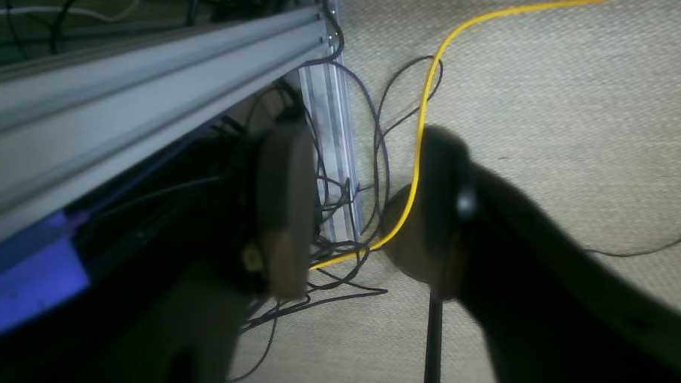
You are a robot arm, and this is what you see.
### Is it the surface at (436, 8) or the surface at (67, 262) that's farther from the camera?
the surface at (436, 8)

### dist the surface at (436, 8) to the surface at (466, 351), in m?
0.655 metres

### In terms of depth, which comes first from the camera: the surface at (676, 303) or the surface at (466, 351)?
the surface at (676, 303)

